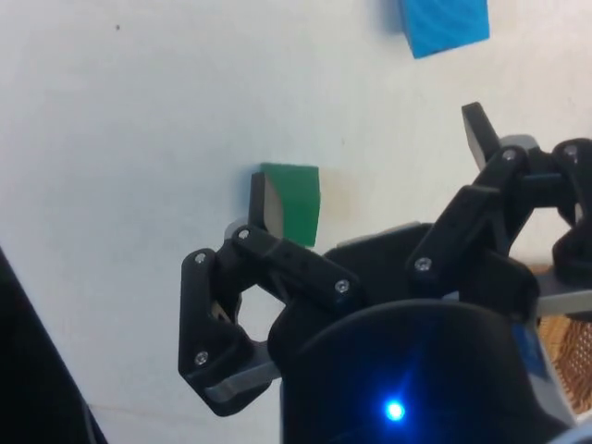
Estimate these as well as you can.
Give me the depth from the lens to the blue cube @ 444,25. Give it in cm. 35.3
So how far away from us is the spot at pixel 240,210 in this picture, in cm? 51.2
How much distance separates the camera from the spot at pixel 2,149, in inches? 18.7
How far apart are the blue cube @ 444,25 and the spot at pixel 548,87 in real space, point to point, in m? 0.131
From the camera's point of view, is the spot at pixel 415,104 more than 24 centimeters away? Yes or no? yes
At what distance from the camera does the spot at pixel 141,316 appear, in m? 0.600
